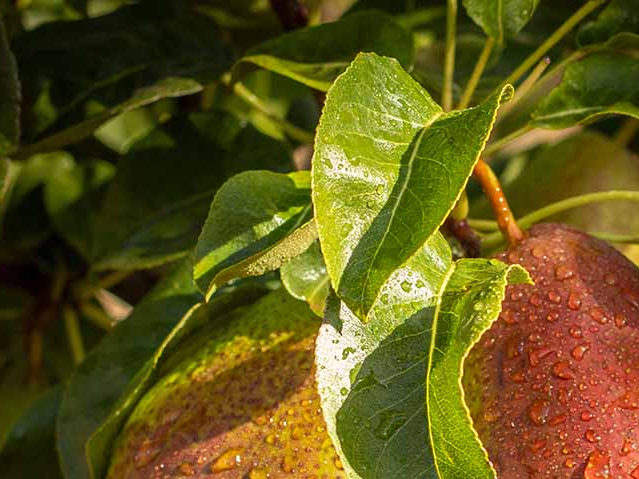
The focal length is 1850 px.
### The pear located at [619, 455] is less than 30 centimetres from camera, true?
No.

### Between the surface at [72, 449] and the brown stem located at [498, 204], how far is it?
12 centimetres.

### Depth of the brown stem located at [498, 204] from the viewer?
41 centimetres.

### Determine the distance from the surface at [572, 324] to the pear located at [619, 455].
3 centimetres.

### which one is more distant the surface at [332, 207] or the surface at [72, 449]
The surface at [72, 449].

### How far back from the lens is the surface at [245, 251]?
38 centimetres.

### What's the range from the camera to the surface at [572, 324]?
39 centimetres.

